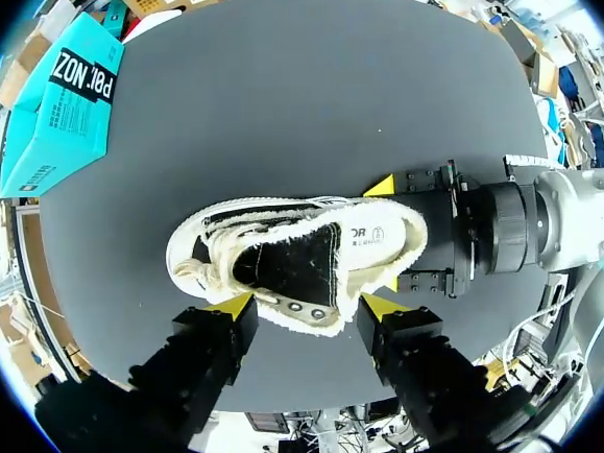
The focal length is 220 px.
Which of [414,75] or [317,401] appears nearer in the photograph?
[414,75]

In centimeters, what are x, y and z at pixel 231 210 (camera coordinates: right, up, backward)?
(-6.5, 1.4, -19.5)

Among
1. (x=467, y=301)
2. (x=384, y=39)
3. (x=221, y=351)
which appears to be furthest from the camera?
(x=467, y=301)

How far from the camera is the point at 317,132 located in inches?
8.87

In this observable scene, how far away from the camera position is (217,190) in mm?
231

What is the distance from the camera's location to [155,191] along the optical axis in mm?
231

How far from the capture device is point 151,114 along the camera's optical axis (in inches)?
8.62

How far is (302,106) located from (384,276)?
0.651 ft

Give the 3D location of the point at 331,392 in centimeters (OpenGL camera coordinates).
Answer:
(4.2, -25.8, -26.7)

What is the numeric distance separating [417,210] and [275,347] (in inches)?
9.65

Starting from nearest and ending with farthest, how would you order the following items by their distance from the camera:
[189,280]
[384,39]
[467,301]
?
[189,280] → [384,39] → [467,301]

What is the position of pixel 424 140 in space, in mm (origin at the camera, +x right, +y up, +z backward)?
(149, 104, -226)

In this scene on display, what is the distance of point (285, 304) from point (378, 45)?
0.327 metres

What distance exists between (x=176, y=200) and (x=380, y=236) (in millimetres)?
232

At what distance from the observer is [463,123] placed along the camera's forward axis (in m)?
0.222

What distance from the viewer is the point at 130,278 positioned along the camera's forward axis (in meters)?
0.244

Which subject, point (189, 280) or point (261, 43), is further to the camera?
point (261, 43)

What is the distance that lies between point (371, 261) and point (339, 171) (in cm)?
10.1

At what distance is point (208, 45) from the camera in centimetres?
20.9

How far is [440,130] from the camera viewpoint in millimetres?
224

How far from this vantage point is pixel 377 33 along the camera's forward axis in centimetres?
20.8

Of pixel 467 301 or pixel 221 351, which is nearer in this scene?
pixel 221 351

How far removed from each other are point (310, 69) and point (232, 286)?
0.814ft
